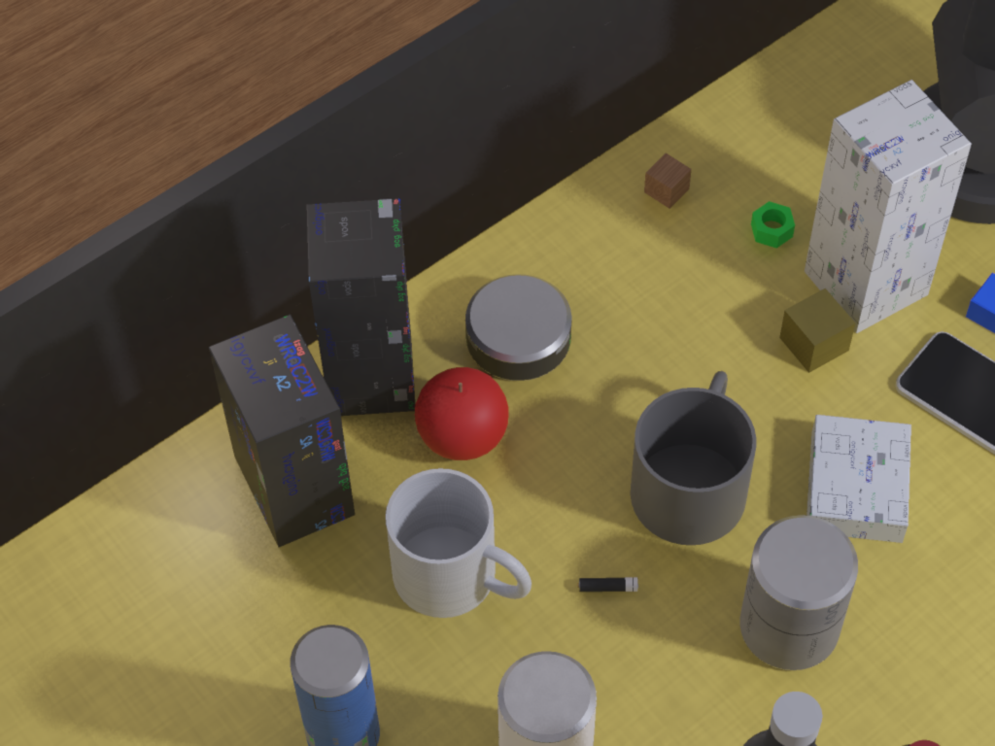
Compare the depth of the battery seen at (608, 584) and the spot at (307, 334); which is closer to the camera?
The battery seen at (608, 584)

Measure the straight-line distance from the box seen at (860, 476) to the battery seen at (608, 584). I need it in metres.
0.21 meters

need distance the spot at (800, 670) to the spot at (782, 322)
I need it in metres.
0.29 meters

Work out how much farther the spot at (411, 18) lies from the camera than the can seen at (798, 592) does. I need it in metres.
1.24 meters

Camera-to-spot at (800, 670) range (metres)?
1.54 meters

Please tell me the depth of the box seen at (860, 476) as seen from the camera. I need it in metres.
1.59 meters

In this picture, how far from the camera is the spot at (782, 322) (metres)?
1.68 meters

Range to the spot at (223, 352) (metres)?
1.51 meters

